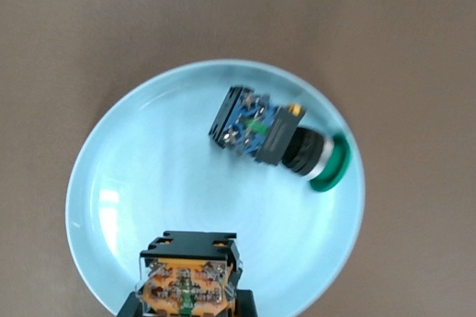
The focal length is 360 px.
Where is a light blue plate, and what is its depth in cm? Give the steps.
Position in the image: (150, 175)
Endpoints: (70, 179), (363, 199)
Span in pixels = √((363 − 70)² + (199 − 179)²) = 294 px
Real span ≈ 18.0 cm
Distance from the camera = focal length × real span / span in pixels = 360 × 18.0 / 294 = 22.0 cm
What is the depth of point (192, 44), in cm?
20.3
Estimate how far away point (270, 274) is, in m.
0.255
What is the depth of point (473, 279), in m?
0.295
